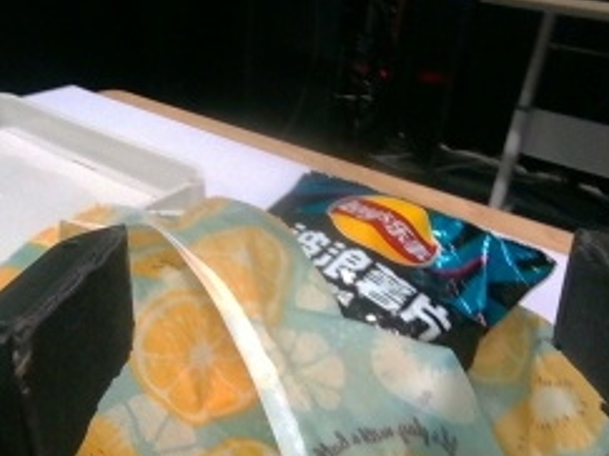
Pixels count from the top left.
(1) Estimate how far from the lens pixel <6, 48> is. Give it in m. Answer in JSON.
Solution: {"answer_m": 1.32}
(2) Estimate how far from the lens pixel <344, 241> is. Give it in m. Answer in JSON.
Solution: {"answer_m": 0.27}
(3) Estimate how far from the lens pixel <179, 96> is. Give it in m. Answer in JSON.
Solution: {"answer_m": 1.74}
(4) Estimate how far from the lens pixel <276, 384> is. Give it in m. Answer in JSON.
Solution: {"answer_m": 0.16}
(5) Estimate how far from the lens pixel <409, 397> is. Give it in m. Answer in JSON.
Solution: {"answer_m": 0.17}
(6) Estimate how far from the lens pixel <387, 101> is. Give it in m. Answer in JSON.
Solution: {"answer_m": 2.19}
